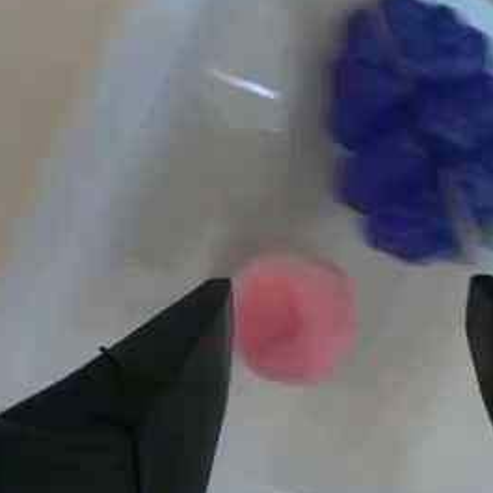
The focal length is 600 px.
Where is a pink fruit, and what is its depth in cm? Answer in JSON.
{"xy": [293, 319], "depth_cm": 15.7}
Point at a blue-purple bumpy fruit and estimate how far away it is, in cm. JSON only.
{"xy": [441, 125], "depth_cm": 12.6}
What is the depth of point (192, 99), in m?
0.15
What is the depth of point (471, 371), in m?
0.19
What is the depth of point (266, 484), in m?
0.18
